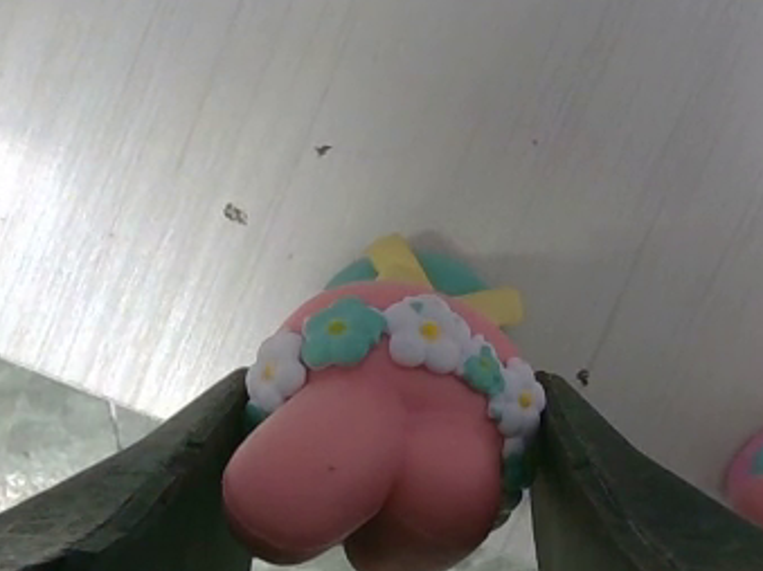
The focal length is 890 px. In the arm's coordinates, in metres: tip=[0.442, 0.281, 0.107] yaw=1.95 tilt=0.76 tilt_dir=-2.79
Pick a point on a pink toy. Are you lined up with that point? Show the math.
Pink toy: pixel (397, 403)
Where the gripper would land, going straight down: (394, 394)
Offset right in the image ≈ 0.001 m
Offset up in the image ≈ 0.007 m
Image right, in the arm's axes = (cos(yaw), sin(yaw)) = (cos(1.95), sin(1.95)) = (-0.370, 0.929)
Image up, in the arm's axes = (-sin(yaw), cos(yaw)) = (-0.929, -0.370)
Move = offset right * image right + offset up * image up = 0.001 * (-0.370, 0.929) + 0.007 * (-0.929, -0.370) = (-0.007, -0.002) m
New position = tip + move = (0.442, 0.281) + (-0.007, -0.002) = (0.435, 0.279) m
Length of the move = sqrt((-0.007)^2 + (-0.002)^2) = 0.007 m
Lined up (within 0.02 m)? 0.007 < 0.02, so yes
